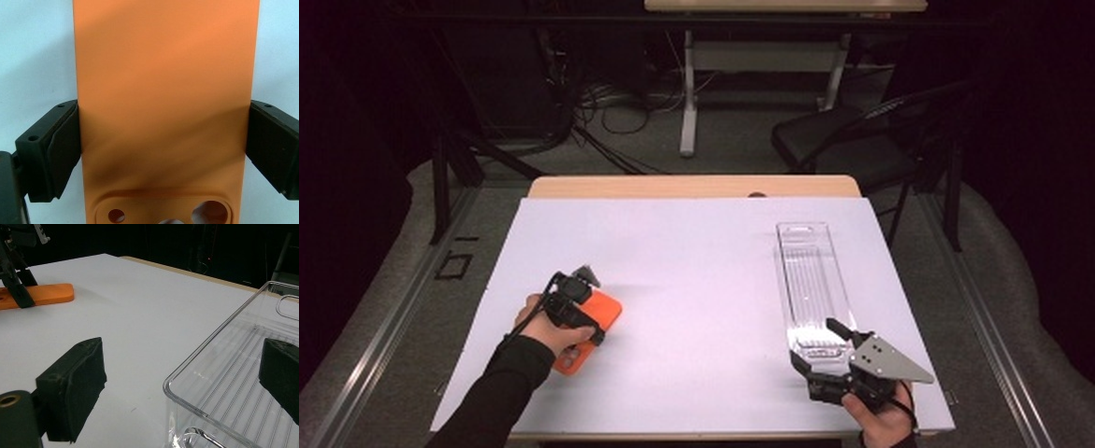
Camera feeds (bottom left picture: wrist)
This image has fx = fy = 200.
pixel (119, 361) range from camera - 248 millimetres
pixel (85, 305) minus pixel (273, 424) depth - 202 millimetres
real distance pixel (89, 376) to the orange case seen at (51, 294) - 355 millimetres
